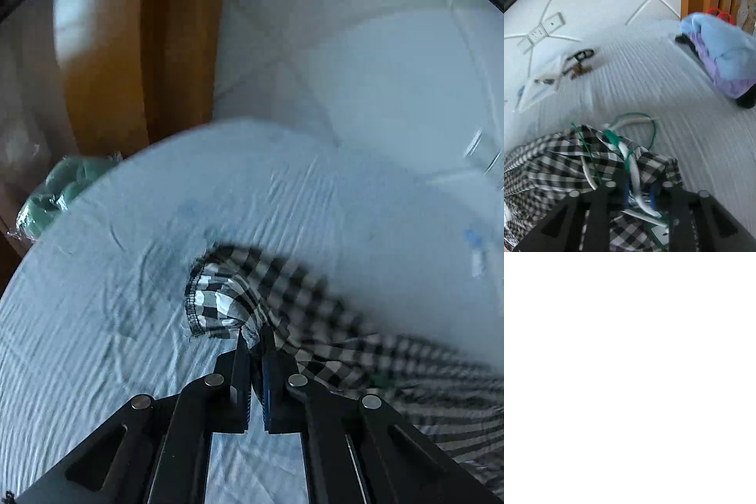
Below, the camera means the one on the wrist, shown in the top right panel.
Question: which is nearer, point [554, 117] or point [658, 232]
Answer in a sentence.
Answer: Pretty sure it's point [658, 232].

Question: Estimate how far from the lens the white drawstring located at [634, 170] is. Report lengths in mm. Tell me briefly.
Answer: 100 millimetres.

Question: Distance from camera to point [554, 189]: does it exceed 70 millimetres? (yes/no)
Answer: Yes

